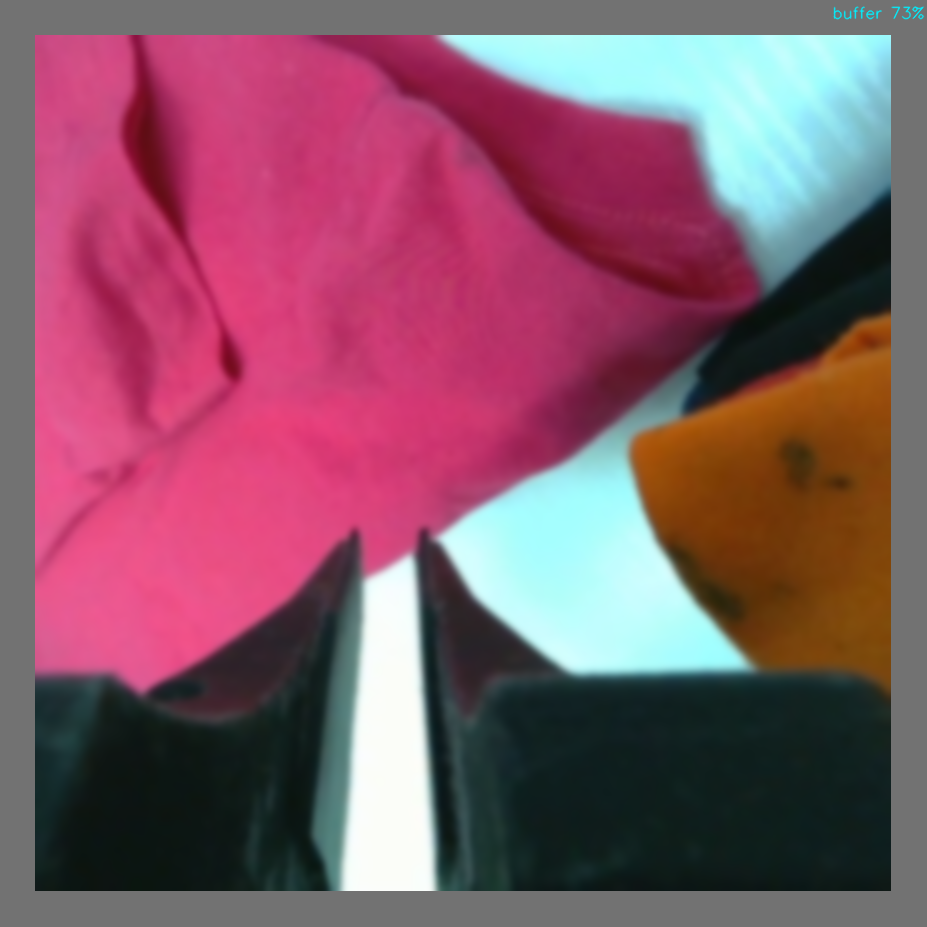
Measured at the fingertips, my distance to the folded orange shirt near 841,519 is 9.3 centimeters.
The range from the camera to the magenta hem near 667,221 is 14.2 centimeters.
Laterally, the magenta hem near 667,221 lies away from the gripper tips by 5.7 centimeters to the right.
